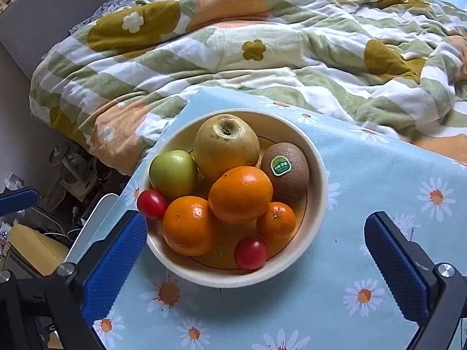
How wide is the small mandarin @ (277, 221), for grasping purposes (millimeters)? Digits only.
38
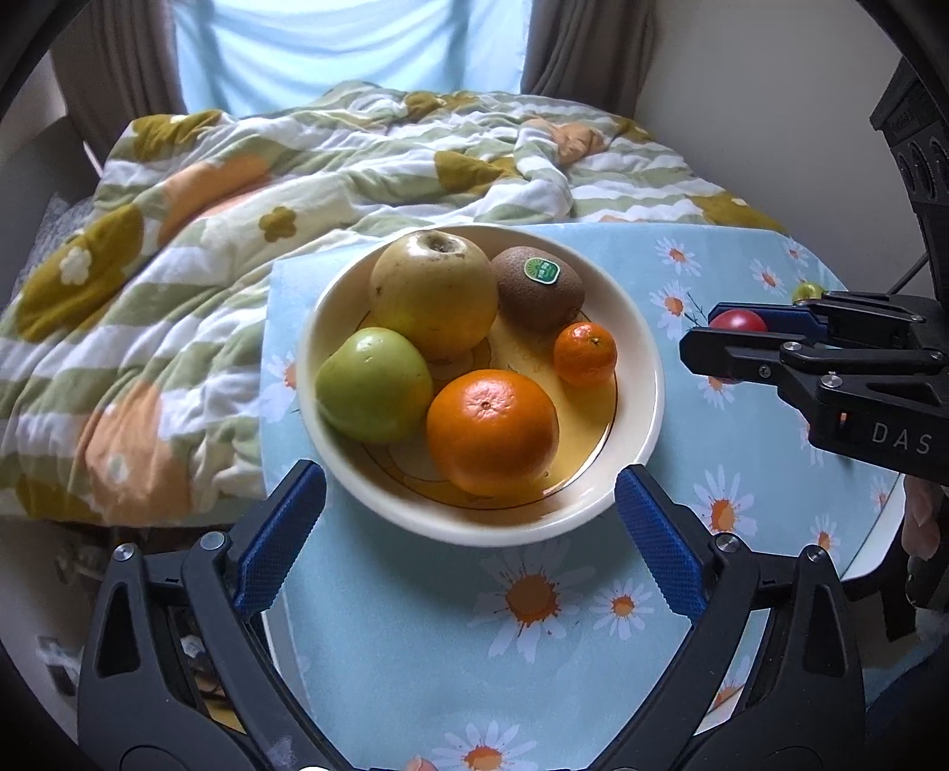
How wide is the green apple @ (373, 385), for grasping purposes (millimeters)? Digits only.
52
